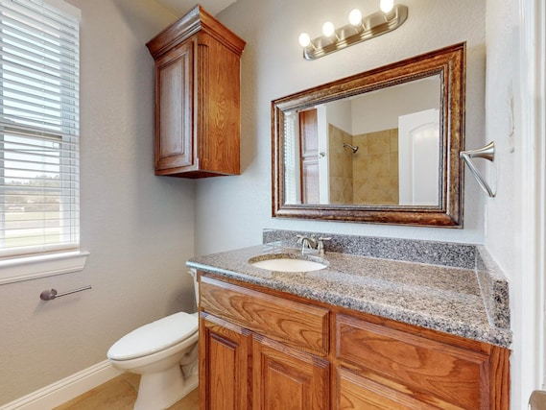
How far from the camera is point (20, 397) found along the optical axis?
1284 mm

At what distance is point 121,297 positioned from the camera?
5.65ft

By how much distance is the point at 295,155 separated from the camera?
1.64 metres

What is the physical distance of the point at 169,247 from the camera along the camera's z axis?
2015 millimetres

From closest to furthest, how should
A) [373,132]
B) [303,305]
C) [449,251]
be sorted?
[303,305] < [449,251] < [373,132]

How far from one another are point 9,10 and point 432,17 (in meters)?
2.07

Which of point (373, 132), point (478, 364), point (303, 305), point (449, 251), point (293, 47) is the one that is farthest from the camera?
point (293, 47)

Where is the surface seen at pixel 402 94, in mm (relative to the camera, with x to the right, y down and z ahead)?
(612, -526, 1278)

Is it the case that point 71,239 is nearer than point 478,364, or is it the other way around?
point 478,364

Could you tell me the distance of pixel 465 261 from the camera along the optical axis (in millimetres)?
1115

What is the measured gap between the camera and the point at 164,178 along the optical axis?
1984 mm

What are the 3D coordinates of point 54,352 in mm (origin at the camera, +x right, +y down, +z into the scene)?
(-1244, 838, 1409)

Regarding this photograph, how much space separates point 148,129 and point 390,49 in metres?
1.60

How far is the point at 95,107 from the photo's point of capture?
5.18 ft

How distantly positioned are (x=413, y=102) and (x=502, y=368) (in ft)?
3.51

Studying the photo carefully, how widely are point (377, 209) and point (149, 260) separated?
1.59 meters

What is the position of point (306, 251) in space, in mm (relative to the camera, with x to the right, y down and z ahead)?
(181, 255, 1456)

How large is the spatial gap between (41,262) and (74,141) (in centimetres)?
71

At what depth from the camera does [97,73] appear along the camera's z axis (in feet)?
5.19

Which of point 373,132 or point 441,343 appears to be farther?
point 373,132

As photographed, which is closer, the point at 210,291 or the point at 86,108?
the point at 210,291

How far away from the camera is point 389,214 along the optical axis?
1.29 m

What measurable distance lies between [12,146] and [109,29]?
95 cm
